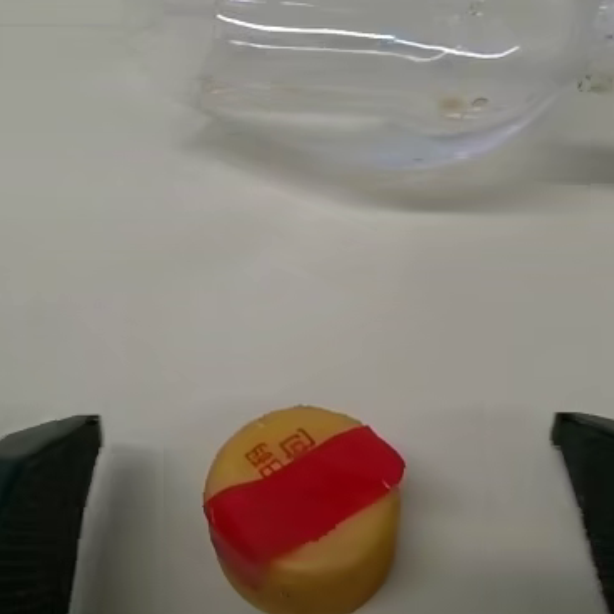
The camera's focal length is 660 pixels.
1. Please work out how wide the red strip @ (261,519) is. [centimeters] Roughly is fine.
Roughly 1 cm
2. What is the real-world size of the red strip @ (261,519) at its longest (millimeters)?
Roughly 28 mm
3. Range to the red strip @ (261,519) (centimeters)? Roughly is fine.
Roughly 9 cm
